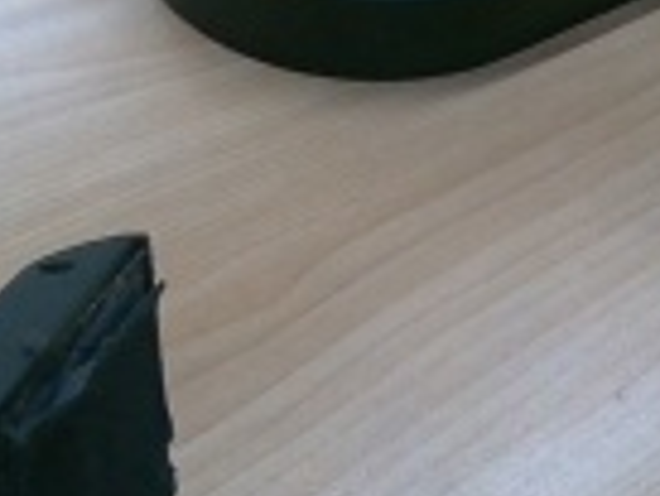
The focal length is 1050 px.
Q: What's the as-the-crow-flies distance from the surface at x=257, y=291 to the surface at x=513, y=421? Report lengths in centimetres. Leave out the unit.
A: 7.1
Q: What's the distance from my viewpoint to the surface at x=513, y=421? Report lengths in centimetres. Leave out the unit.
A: 23.8
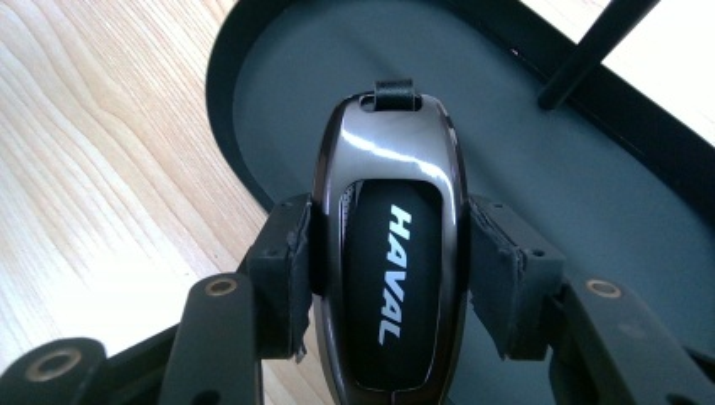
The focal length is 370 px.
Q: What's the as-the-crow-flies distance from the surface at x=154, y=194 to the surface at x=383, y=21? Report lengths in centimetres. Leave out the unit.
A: 16.5
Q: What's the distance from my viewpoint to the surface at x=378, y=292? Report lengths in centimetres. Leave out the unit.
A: 8.4
